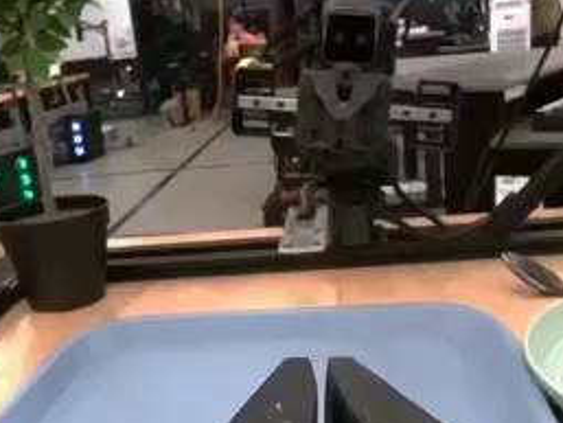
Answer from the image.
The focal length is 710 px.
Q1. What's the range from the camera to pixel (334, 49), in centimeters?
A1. 59.3 cm

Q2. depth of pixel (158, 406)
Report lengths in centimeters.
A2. 48.9 cm

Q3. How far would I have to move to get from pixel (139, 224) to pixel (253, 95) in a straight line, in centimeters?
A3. 338.1 cm

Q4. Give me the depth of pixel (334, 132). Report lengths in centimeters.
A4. 54.9 cm

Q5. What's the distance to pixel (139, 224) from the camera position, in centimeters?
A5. 387.9 cm

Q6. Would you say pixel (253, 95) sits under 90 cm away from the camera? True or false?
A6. true

